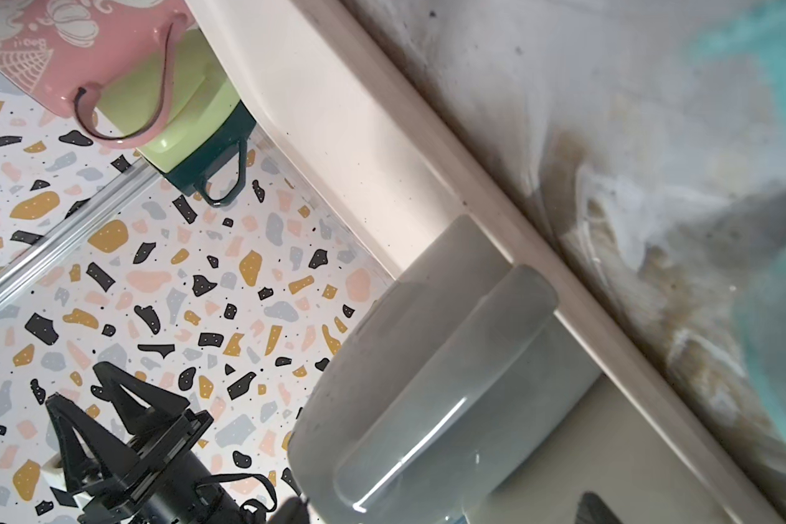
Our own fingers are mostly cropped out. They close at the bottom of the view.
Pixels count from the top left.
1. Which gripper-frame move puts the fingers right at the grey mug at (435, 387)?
0 millimetres to the left / 14 millimetres up / 25 millimetres forward
